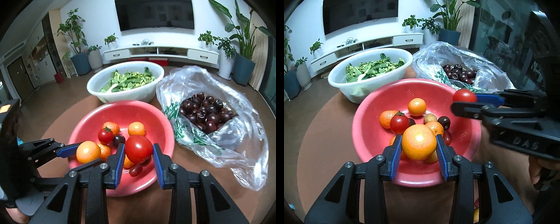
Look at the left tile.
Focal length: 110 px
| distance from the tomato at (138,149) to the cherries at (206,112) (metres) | 0.186 |
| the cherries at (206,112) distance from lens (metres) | 0.203 |
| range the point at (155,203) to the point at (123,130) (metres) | 0.173 |
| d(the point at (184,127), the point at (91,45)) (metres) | 2.500 |
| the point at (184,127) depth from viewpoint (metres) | 0.179 |
